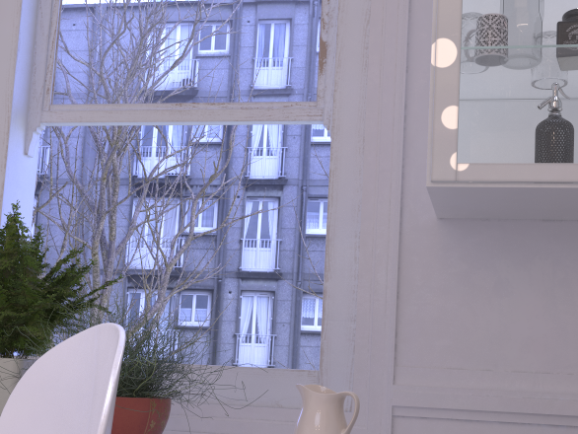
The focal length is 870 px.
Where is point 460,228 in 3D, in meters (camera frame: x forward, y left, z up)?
(2.36, -0.47, -0.03)

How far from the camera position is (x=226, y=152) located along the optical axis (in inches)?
243

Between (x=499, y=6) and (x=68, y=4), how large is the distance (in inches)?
60.0

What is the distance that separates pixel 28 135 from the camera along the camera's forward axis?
113 inches

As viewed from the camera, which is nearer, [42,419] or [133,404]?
[42,419]

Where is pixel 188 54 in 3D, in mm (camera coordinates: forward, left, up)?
(2816, 314, 510)

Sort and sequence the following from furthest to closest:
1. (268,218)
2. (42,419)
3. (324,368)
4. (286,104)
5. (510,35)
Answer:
(268,218) > (286,104) > (324,368) > (510,35) > (42,419)

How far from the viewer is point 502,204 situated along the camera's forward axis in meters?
2.16

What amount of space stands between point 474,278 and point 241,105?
917 millimetres

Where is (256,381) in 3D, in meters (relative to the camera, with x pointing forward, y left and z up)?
(2.45, 0.09, -0.46)

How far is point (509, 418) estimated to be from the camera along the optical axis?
7.31 ft

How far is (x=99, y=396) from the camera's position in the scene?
1148 mm

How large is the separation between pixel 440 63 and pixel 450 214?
17.7 inches

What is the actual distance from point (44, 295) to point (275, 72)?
108cm

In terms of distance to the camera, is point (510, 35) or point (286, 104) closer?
point (510, 35)

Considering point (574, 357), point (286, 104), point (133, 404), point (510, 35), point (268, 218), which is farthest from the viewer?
point (268, 218)

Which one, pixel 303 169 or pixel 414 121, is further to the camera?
pixel 303 169

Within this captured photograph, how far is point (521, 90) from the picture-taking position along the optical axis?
2001mm

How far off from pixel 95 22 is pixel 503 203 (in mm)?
1511

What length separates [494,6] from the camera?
2053 millimetres

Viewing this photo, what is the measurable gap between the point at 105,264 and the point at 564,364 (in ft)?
9.11

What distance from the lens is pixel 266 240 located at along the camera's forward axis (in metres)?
5.99

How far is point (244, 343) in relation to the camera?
589cm
